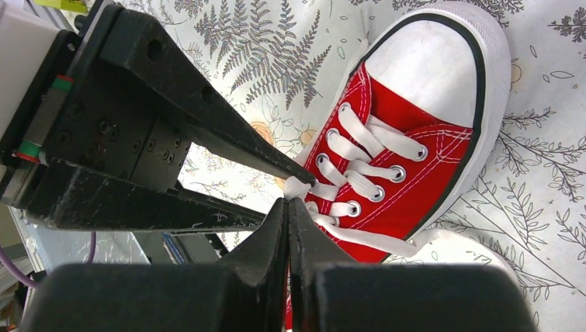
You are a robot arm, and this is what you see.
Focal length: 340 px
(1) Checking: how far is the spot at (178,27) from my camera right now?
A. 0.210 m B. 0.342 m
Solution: B
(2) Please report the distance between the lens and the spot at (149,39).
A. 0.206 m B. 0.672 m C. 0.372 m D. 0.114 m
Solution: D
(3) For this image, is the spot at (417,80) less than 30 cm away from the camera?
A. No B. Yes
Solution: B
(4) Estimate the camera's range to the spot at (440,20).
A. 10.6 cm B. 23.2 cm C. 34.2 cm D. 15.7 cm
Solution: D
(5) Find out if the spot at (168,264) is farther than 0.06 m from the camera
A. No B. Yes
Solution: A
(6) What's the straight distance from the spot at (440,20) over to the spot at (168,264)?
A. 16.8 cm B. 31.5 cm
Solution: A
